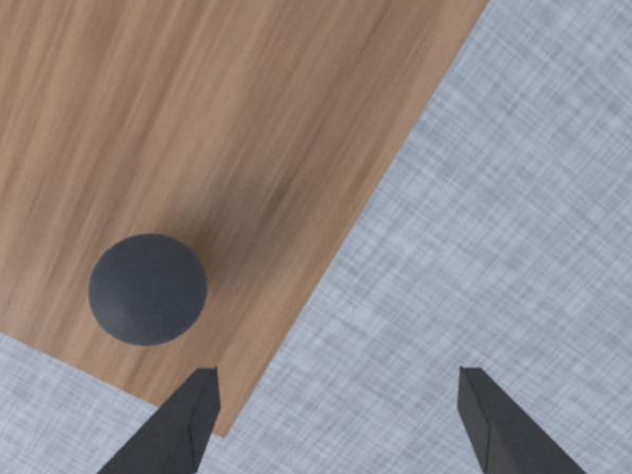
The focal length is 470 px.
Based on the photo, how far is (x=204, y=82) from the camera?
18.0 cm

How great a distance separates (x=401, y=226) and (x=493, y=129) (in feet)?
0.172

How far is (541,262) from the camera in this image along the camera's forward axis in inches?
7.73

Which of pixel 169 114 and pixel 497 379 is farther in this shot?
pixel 497 379

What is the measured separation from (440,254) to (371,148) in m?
0.053

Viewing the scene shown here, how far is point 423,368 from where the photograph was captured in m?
0.211

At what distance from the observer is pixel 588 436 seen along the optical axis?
8.61 inches

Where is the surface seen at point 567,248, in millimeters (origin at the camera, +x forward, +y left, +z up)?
(194, -105, -5)

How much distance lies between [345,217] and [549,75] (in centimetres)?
9.5

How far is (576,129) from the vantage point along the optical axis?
0.181m

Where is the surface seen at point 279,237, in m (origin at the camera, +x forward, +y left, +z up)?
(0.196, 0.015, 0.000)

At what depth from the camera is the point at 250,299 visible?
204mm

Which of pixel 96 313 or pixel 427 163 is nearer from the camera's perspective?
pixel 96 313

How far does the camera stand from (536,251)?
0.195 meters

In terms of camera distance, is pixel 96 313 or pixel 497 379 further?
pixel 497 379

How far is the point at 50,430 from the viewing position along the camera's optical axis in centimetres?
22.5

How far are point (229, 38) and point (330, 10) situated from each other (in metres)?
0.039
